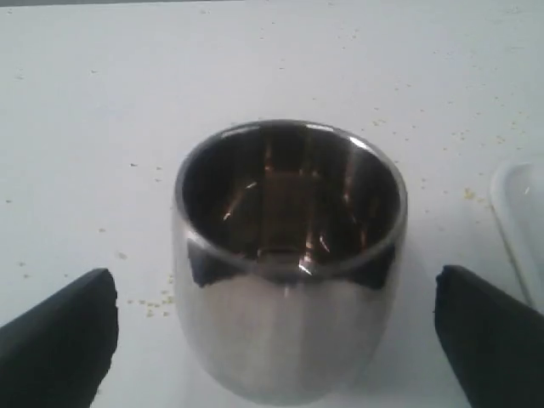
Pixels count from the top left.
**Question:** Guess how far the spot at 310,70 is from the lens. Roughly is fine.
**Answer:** about 282 mm

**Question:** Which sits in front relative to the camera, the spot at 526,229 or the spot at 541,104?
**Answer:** the spot at 526,229

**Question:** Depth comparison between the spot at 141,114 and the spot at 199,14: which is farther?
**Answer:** the spot at 199,14

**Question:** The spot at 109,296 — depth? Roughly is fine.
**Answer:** about 113 mm

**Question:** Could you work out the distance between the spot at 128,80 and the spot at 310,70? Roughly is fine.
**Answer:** about 118 mm

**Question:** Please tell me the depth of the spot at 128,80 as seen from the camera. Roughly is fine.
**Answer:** about 266 mm

